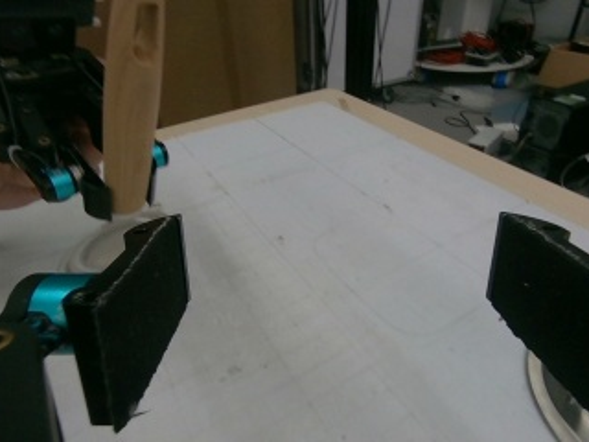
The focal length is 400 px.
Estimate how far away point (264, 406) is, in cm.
24.9
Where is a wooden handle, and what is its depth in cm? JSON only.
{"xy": [135, 41], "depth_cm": 13.8}
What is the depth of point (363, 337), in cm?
28.7
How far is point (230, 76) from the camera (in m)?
1.890
